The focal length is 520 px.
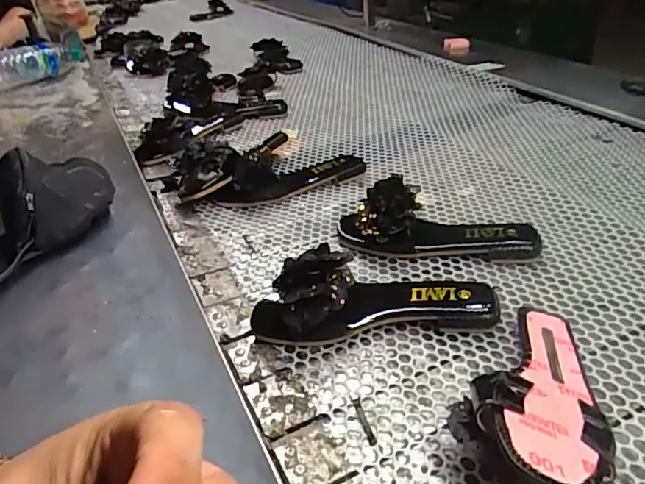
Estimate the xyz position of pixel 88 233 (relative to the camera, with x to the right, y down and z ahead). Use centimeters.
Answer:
(-30.4, -1.1, 69.4)

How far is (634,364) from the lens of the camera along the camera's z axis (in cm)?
47.0

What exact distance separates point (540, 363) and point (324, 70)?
1.122 meters

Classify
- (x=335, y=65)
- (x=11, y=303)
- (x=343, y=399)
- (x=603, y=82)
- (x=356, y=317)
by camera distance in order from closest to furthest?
1. (x=343, y=399)
2. (x=356, y=317)
3. (x=11, y=303)
4. (x=603, y=82)
5. (x=335, y=65)

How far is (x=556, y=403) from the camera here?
392 mm

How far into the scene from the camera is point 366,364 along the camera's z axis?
50.4cm

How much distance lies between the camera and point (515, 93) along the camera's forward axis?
3.831 ft

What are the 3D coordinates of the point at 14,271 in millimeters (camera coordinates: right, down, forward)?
(-353, 33, 616)

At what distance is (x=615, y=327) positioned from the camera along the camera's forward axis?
51.3cm

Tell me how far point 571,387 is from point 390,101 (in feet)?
2.926

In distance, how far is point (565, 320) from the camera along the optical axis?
1.705 feet

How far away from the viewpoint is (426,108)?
1.213 meters

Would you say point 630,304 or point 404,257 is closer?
point 630,304

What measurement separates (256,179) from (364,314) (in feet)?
1.172

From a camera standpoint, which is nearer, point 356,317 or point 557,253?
point 356,317

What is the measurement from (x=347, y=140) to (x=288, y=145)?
122 mm

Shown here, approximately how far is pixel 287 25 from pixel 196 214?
2.123 m

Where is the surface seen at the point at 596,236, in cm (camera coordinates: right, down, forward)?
(36.2, -0.7, 67.3)

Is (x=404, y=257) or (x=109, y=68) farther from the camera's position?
(x=109, y=68)

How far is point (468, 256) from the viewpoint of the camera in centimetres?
62.4

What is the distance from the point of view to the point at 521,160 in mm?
881

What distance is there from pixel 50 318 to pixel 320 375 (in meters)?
0.295

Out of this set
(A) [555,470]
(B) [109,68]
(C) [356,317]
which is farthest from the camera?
(B) [109,68]
